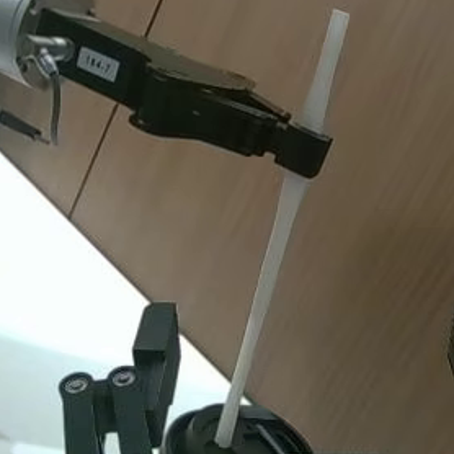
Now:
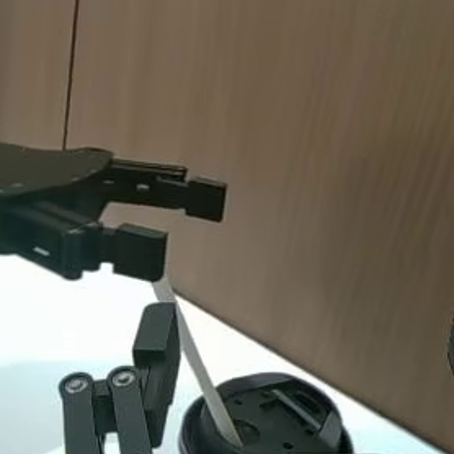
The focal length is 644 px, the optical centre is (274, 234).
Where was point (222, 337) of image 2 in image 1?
[205, 368]
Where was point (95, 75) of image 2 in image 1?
hidden
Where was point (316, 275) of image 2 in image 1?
[312, 332]
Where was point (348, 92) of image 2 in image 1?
[389, 172]
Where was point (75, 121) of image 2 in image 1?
[119, 130]
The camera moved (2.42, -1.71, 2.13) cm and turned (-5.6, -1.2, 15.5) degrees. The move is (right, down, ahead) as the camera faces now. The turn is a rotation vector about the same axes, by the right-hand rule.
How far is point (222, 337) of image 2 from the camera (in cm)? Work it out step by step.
Match in image 1: (205, 368)
Lens distortion: small
Corrected for the turn = (205, 368) rotated by (5.6, 1.2, -15.5) degrees = (249, 315)
Shift in x = 249 − 222 = 27 px
Pixels from centre = 249 − 274 = -25 px
Depth = (focal length × move right − pixels from centre × move ahead) / shift = (644 × 2.42 − (-25) × 2.13) / 27 = (1558.48 − (-53.25)) / 27 = 1611.73 / 27 = 59.7 cm
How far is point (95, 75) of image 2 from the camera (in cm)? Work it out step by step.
Match in image 1: hidden, so can't triangulate
Estimated depth ≈ 72.8 cm
